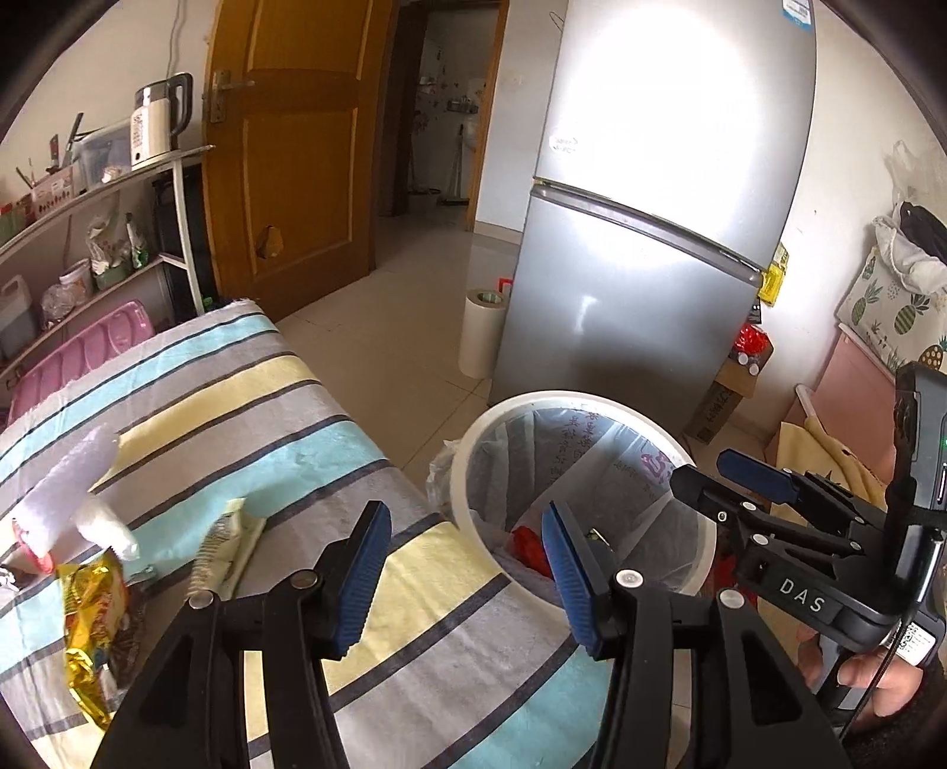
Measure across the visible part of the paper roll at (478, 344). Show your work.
True size ~ 27.2 cm
Endpoints: (473, 378), (488, 290)
Size in pixels = sqrt((488 - 473)**2 + (378 - 290)**2) = 89 px
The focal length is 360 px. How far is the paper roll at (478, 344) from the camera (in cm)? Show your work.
Distance from the camera = focal length * true size / size in pixels = 360 * 27.2 / 89 = 110.0 cm
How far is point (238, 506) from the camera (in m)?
0.16
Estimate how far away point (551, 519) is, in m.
0.11
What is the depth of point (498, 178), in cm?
208.1
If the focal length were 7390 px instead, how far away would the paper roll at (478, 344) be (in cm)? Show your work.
Distance from the camera = focal length * true size / size in pixels = 7390 * 27.2 / 89 = 2258.5 cm
